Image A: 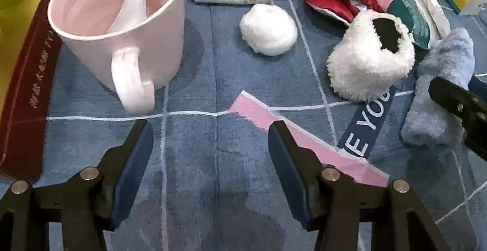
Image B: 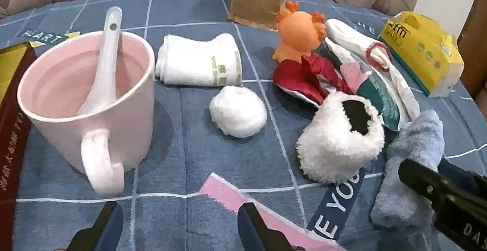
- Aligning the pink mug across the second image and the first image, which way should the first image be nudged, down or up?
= down
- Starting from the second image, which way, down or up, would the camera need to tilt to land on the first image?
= down
